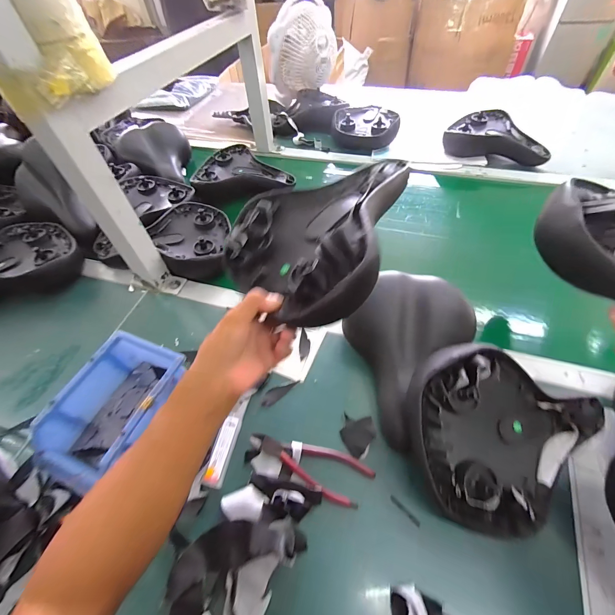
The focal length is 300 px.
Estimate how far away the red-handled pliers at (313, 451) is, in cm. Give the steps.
Edges: (251, 444), (357, 505)
Physical size across the view ~ 15.1 cm
Size in pixels = sqrt((357 - 251)**2 + (505 - 444)**2) = 122 px
Distance = focal length * physical size / size in pixels = 300 * 15.1 / 122 = 37.1 cm
